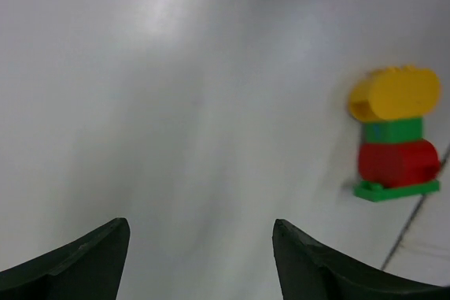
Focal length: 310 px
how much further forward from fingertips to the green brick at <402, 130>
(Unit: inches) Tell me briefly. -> 4.5 inches or so.
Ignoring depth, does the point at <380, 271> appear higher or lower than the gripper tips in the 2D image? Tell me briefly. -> The point at <380, 271> is lower in the 2D image.
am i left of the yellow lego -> yes
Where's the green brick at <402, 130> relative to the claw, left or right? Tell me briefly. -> Right, as far as I can tell.
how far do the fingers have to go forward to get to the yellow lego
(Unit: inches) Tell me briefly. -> 5.1 inches more.
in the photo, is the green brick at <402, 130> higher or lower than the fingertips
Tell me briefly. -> In the photo, the green brick at <402, 130> appears higher than the fingertips.
